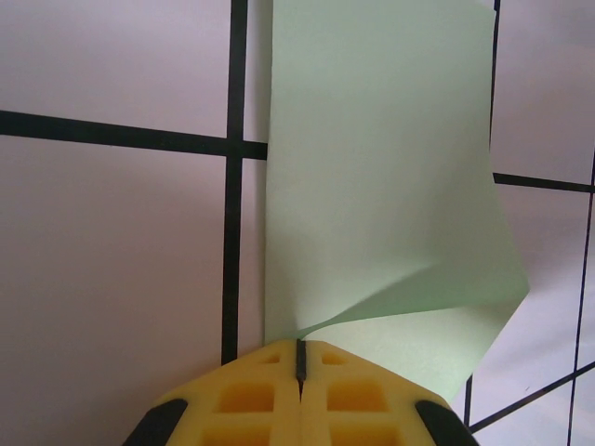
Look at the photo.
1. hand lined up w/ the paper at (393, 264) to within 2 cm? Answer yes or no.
No
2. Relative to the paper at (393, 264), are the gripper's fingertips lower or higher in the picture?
Lower
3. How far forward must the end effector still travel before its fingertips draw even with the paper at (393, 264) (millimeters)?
26
